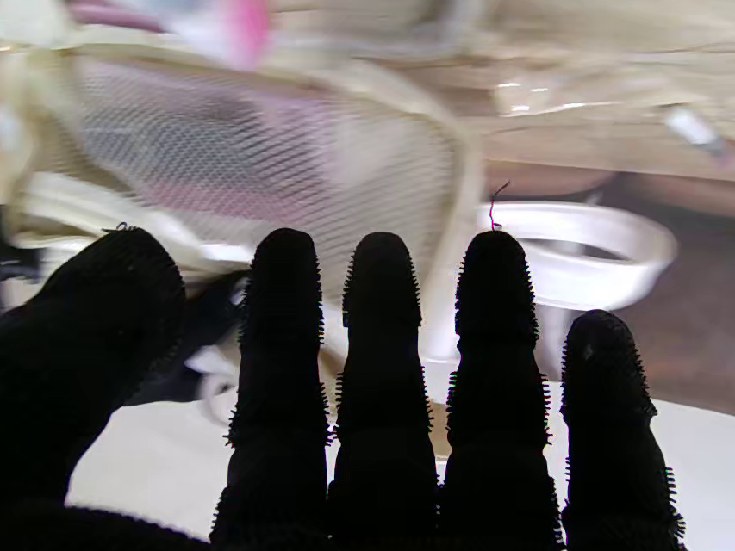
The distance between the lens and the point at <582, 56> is 18 cm.
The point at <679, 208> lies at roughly 45 cm from the camera.
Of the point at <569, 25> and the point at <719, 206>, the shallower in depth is the point at <569, 25>.
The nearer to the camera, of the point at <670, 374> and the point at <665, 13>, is the point at <665, 13>.
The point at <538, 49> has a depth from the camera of 19 cm.
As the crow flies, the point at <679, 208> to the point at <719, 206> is 3 cm.
